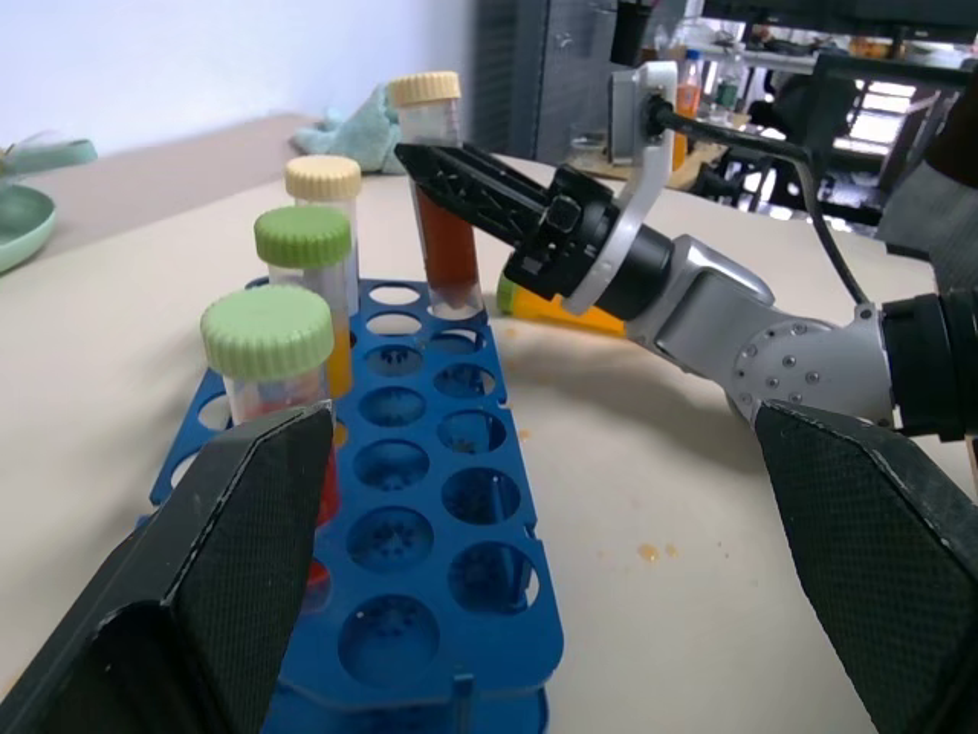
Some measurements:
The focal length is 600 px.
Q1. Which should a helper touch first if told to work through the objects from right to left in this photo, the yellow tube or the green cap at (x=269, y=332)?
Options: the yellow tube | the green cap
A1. the yellow tube

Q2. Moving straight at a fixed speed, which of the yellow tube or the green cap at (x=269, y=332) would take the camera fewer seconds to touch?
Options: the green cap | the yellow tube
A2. the green cap

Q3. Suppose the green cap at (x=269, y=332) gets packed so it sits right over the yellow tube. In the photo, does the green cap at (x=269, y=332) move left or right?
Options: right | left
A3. right

